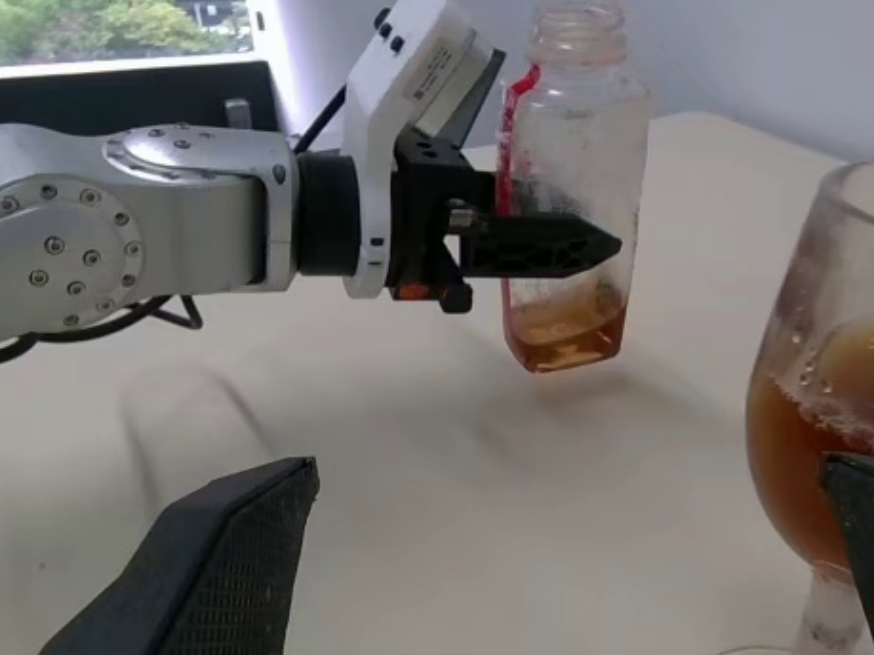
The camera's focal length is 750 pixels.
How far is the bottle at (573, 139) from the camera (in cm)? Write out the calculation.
Real size ≈ 16.6 cm
Opposite edges: (559, 369), (582, 3)
Apparent size = √((582 - 559)² + (369 - 3)²) = 367 px
Distance = focal length × real size / apparent size = 750 × 16.6 / 367 = 33.9 cm
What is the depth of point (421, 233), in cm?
31.4
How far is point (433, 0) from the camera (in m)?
0.273
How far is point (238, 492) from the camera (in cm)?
8.1
